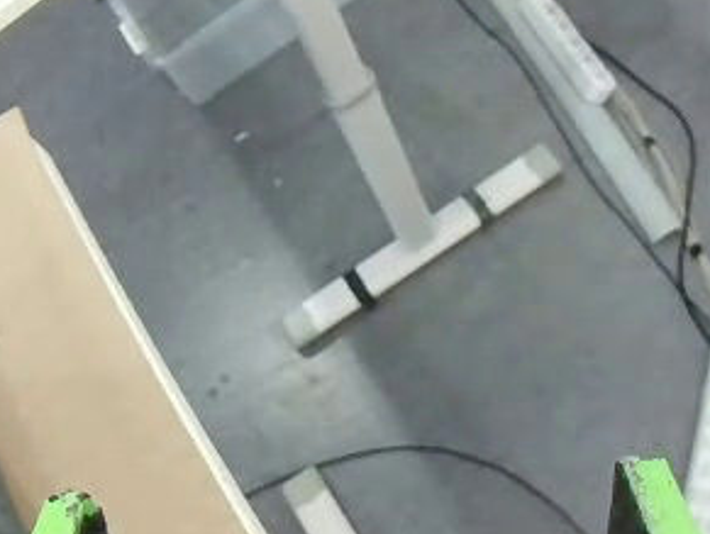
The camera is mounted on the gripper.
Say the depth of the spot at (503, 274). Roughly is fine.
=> approximately 1.4 m
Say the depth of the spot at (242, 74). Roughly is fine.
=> approximately 1.7 m
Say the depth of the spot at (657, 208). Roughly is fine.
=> approximately 1.3 m
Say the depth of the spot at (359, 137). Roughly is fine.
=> approximately 1.1 m
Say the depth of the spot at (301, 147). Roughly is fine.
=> approximately 1.6 m
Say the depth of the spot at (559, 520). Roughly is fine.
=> approximately 1.2 m
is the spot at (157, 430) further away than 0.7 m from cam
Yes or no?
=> no
